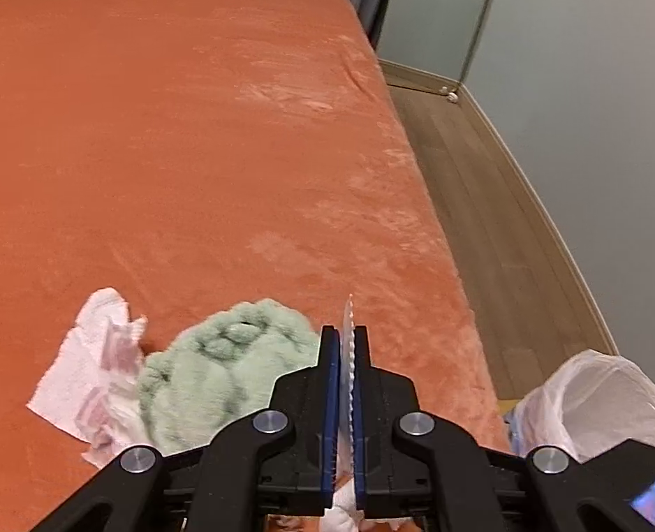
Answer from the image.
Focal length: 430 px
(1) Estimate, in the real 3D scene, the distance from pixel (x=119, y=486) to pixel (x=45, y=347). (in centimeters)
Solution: about 36.4 cm
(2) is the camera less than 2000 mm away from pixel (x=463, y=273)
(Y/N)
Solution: Y
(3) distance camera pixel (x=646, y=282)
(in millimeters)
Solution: about 973 mm
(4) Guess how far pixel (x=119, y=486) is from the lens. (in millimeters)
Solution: about 67 mm
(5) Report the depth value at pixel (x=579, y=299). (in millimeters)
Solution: about 1215 mm
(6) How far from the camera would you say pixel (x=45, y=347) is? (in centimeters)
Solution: about 34.6 cm
